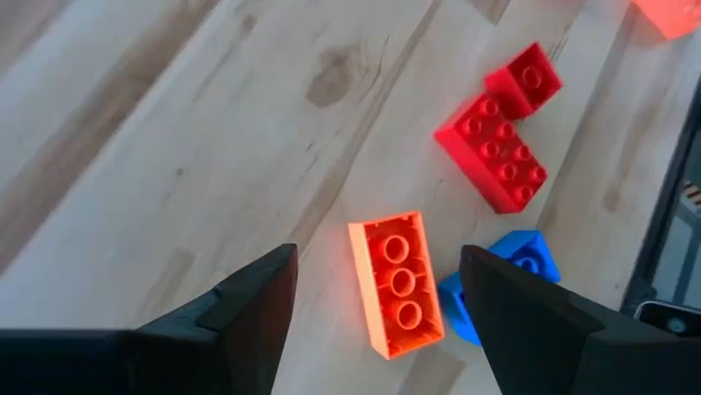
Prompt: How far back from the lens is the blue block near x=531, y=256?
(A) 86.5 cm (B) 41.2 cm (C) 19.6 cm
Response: (C)

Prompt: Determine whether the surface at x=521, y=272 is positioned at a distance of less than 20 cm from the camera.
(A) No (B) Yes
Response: (B)

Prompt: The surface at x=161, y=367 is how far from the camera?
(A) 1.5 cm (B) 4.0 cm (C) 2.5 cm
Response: (B)

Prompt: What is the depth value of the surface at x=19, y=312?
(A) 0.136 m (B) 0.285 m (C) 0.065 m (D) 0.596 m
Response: (A)

